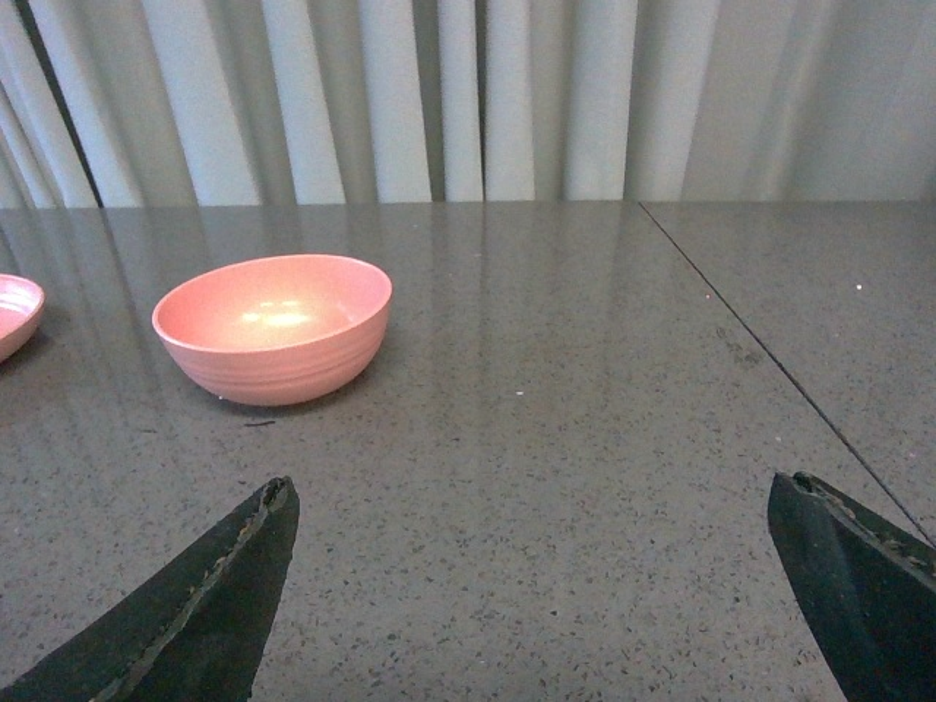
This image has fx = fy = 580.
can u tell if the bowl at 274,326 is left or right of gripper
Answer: Left
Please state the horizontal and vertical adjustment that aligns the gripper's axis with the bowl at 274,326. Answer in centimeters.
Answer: Left: 14.2 cm and down: 11.1 cm
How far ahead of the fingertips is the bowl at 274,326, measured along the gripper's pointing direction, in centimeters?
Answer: 27.8 cm
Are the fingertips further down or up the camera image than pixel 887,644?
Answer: Up
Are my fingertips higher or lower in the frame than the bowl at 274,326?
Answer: Lower
